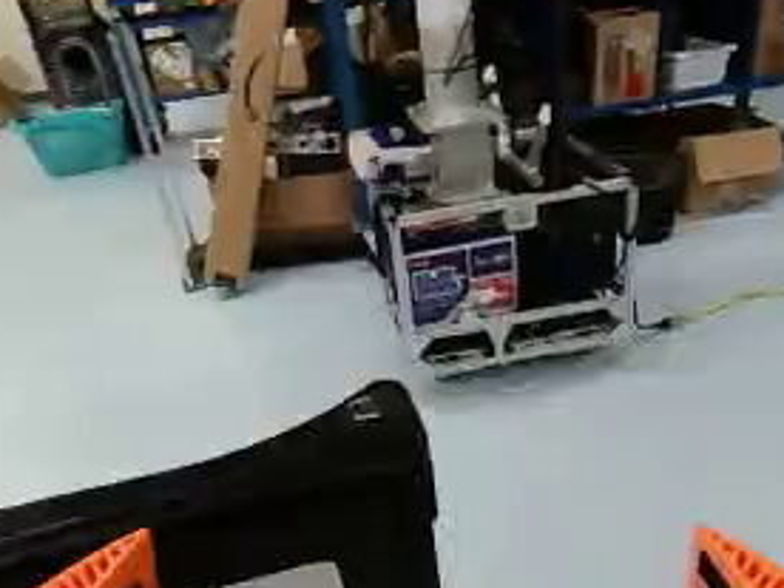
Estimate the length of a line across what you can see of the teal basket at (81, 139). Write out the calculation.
Real size ≈ 50.5 cm
Edges: (30, 147), (122, 134)
Size in the image = √((122 - 30)² + (147 - 134)²) = 93 px
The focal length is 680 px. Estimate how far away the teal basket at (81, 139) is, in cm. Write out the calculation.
Depth = focal length × real size / size in the image = 680 × 50.5 / 93 = 369.2 cm
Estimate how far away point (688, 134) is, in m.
2.348
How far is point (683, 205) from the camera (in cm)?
239.2
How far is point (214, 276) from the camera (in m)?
2.265
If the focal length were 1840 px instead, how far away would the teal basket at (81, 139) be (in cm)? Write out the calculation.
Depth = focal length × real size / size in the image = 1840 × 50.5 / 93 = 999.1 cm
